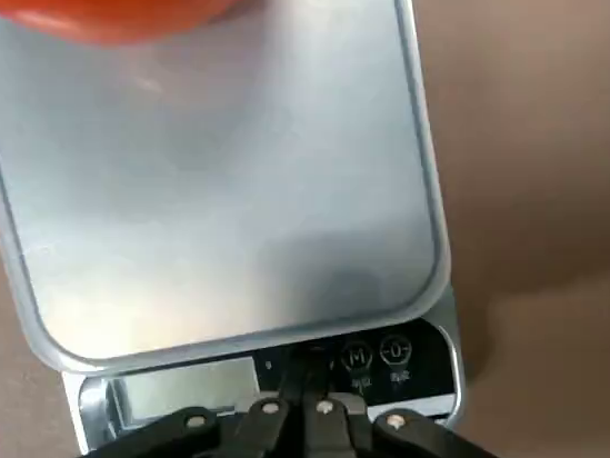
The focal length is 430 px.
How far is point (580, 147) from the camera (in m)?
0.173
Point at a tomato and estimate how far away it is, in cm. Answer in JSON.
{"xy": [83, 0], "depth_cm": 9.0}
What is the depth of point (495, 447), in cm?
18.5
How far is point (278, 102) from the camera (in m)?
0.137
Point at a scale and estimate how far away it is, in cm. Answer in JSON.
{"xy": [215, 195], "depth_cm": 13.9}
